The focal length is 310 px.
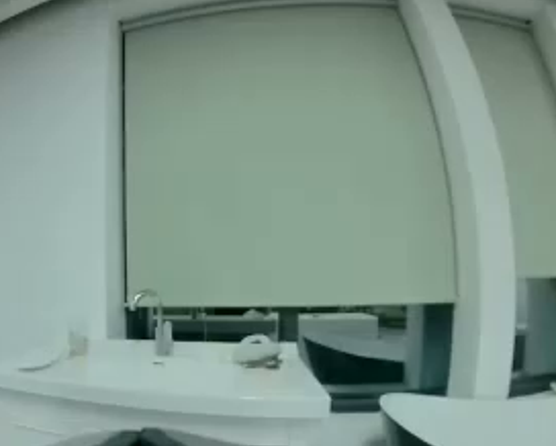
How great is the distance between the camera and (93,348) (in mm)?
1001

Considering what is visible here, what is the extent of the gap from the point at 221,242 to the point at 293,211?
13.50 inches

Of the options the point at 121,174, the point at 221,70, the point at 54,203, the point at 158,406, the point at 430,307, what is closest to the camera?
the point at 158,406

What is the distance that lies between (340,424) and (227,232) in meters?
1.001

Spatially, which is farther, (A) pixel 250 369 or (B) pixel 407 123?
(B) pixel 407 123

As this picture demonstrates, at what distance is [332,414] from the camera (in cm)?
137.5

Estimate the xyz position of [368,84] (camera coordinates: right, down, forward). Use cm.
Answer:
(46.9, -66.6, 158.1)

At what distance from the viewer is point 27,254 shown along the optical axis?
3.495ft

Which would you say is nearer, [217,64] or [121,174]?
[121,174]

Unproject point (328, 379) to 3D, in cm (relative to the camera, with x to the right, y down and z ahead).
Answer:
(36.5, 95.2, 188.5)

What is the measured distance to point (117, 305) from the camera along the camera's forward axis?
1197 mm

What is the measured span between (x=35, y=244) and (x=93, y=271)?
0.333m

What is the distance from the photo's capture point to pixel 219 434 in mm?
638

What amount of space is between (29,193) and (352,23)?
6.140ft

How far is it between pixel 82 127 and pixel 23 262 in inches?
27.90

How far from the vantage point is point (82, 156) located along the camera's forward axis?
3.889 feet

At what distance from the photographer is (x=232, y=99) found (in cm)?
149.2

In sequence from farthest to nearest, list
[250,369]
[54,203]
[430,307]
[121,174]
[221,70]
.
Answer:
[430,307]
[221,70]
[121,174]
[54,203]
[250,369]

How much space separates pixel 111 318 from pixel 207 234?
1.880 feet

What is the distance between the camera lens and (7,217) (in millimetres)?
1080

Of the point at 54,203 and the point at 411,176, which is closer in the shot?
the point at 54,203

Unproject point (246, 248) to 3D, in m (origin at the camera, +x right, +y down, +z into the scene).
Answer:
(-0.135, 0.111, 1.378)

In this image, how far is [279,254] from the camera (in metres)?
1.390
